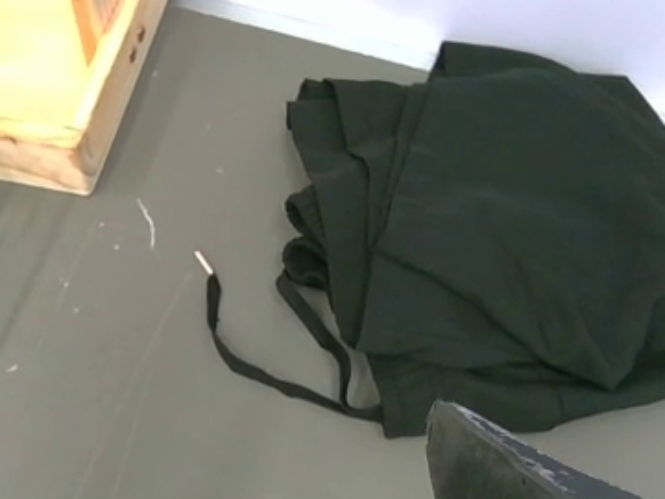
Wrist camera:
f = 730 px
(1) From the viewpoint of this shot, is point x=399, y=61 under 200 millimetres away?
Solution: No
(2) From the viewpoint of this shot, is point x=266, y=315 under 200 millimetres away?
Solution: No
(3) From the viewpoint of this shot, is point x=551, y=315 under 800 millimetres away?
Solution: Yes
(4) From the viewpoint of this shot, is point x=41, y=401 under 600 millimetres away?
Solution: Yes
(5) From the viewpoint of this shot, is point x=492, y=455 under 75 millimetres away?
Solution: No
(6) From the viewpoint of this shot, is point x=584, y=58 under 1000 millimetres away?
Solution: Yes
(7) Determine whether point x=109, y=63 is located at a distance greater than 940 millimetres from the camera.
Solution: No
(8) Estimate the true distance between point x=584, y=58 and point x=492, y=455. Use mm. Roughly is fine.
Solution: 530 millimetres
